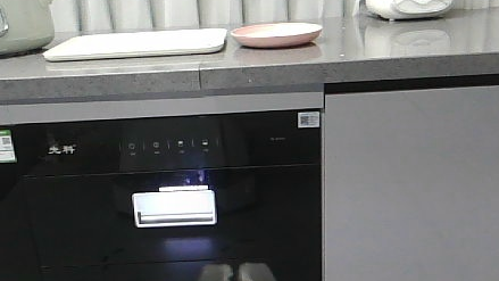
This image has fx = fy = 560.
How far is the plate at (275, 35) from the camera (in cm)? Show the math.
Actual size: about 18.3 cm
Edge pixels: (232, 35), (317, 35)
Apparent size = 317 - 232 = 85 px
Depth = focal length * actual size / apparent size = 560 * 18.3 / 85 = 120.6 cm
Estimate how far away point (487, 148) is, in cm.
107.1
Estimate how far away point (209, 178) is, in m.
1.114
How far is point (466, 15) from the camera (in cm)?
146.1
